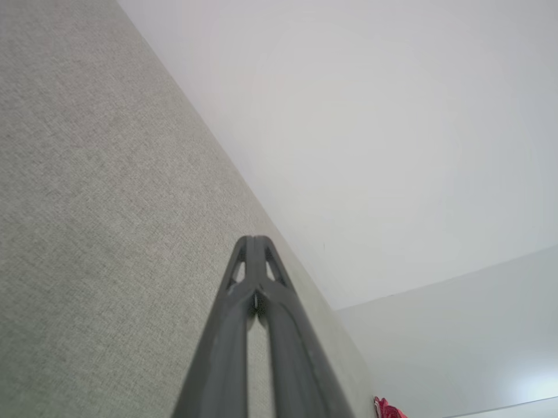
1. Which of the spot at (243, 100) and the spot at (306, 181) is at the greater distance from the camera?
The spot at (306, 181)
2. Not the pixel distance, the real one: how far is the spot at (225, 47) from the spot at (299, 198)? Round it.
35cm
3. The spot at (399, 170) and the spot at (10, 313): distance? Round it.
63cm
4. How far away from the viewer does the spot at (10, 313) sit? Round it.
12cm
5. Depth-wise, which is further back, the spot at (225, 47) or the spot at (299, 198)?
The spot at (299, 198)
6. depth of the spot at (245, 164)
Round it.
62cm
